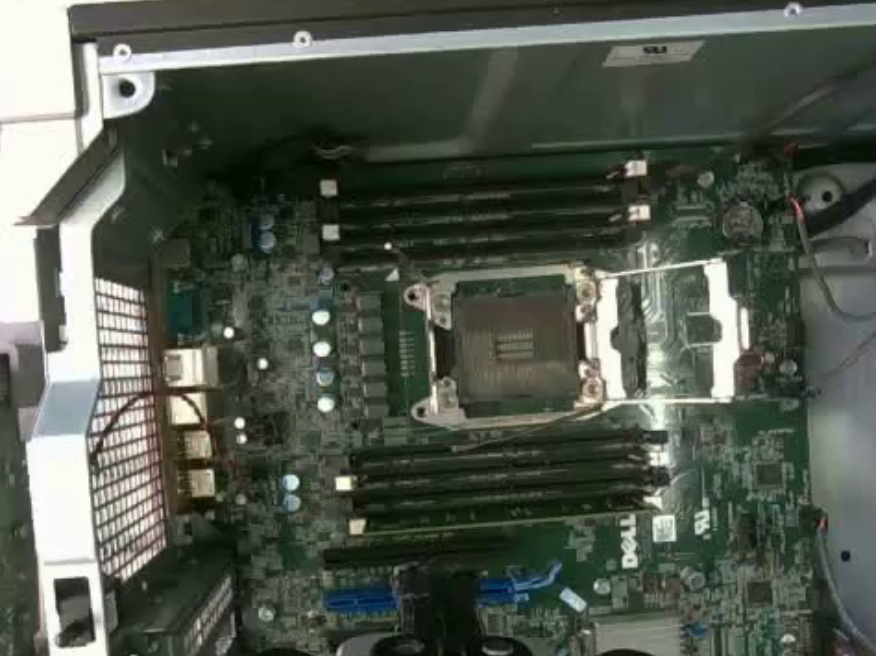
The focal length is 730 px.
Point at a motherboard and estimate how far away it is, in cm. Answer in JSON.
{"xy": [512, 370], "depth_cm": 34.9}
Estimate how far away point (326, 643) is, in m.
0.354
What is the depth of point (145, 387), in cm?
30.3
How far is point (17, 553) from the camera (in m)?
0.332
